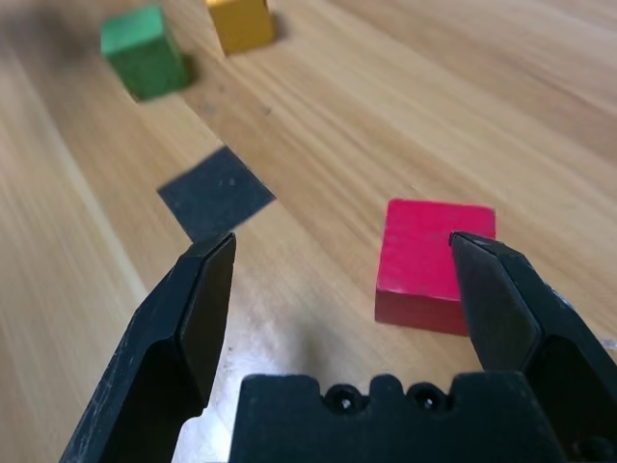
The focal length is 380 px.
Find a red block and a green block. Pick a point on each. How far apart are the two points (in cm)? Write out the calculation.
Red block: pixel (418, 296), depth ~ 12.4 cm
Green block: pixel (138, 45), depth ~ 23.0 cm
Gap in the image plane ~ 19.5 cm
Depth gap = 23.0 - 12.4 = 10.6 cm
Distance = sqrt(gap in the image plane**2 + depth gap**2) = sqrt(19.5**2 + 10.6**2) = 22.2 cm
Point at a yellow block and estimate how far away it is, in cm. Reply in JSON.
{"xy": [243, 21], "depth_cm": 25.5}
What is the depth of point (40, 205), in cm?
22.2
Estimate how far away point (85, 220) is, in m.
0.21
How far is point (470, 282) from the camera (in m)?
0.11
